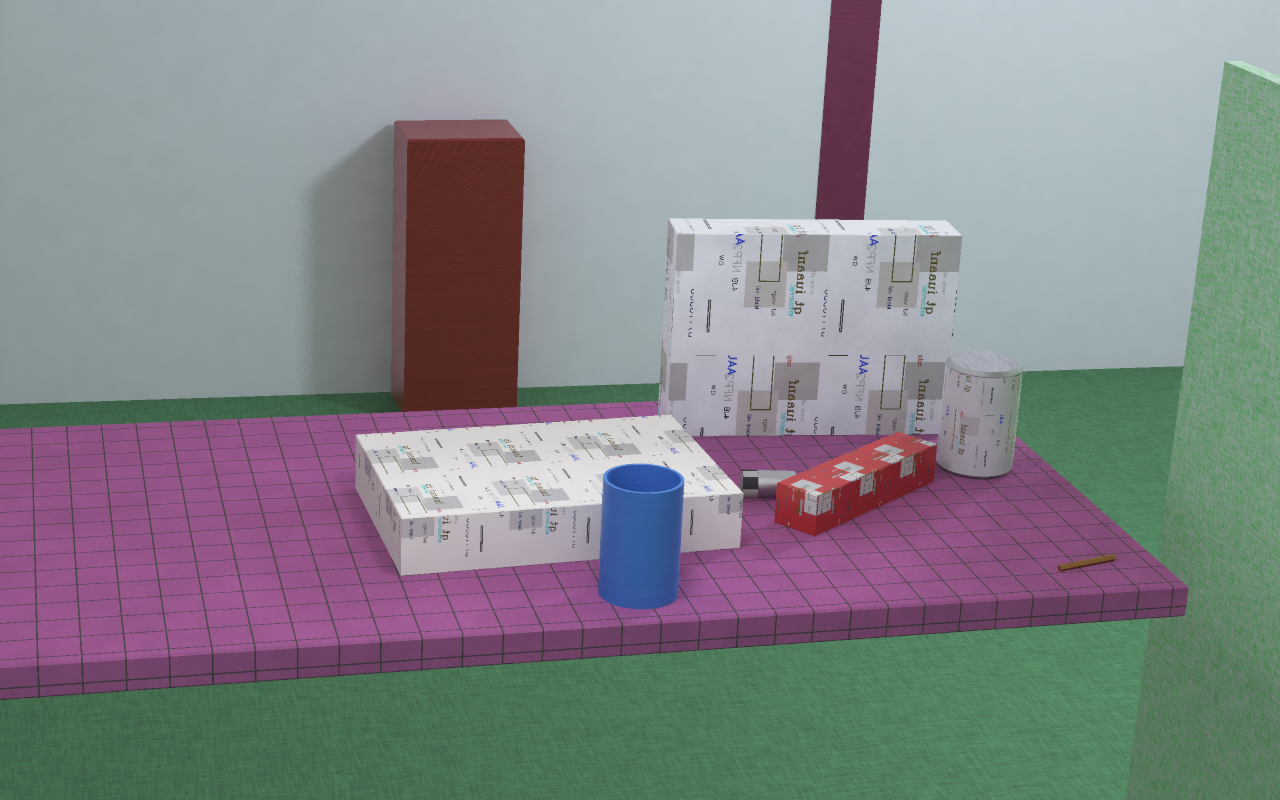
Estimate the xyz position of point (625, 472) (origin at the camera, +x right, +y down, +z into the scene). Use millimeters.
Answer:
(-12, 61, 1924)

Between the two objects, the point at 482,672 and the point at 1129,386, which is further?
the point at 1129,386

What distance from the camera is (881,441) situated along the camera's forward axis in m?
2.189

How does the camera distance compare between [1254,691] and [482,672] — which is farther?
[482,672]

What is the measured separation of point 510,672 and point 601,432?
53.17 inches

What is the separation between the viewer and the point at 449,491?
1.982 metres

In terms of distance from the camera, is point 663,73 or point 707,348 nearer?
point 707,348

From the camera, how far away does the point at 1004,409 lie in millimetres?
2193

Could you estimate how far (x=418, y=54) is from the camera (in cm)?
435.0

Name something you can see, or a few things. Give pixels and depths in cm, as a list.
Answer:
- box [854,483]: 209.2 cm
- mug [640,536]: 187.8 cm

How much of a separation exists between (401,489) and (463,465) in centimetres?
8.0

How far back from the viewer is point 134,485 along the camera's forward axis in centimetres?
210.1

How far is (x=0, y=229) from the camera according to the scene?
4.282m

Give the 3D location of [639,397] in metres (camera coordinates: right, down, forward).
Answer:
(-0.001, -0.005, 4.606)

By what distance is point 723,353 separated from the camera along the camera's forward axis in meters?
2.265

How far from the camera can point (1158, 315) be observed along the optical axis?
490.6 cm

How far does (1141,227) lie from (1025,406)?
1.609 feet

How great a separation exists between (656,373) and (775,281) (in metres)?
2.441
